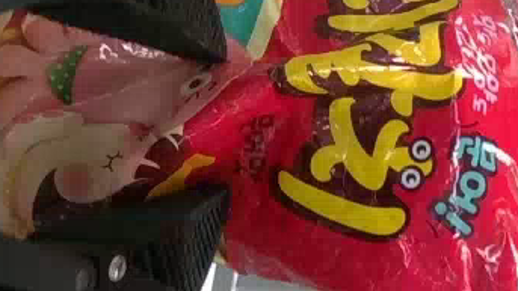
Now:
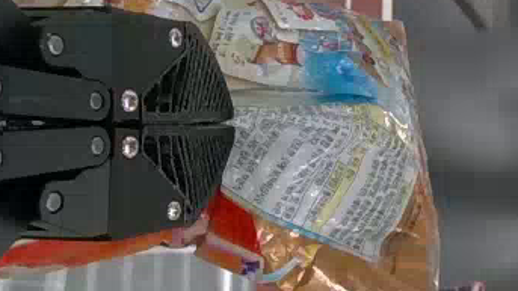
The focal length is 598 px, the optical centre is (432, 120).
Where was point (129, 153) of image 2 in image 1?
moved
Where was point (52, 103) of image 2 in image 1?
on the gripper
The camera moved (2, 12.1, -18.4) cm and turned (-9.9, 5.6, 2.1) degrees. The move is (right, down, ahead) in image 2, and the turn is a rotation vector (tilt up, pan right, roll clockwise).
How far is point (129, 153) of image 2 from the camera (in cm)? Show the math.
Match in image 1: it moved, so can't triangulate
Depth ≈ 12.8 cm
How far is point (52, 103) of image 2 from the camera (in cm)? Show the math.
Match in image 1: it moves with the camera, so can't triangulate
Depth ≈ 10.9 cm
